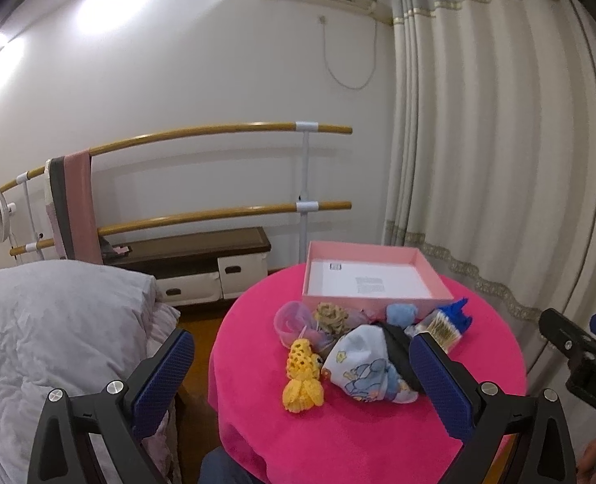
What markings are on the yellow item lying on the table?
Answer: It has small darker spots on its upper part.
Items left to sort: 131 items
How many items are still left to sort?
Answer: 131 items
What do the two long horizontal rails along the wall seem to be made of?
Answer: Wood
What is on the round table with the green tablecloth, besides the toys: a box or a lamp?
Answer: A box; the tablecloth is bright pink, not green.
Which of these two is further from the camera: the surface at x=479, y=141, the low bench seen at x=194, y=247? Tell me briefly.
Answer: The low bench seen at x=194, y=247, by depth.
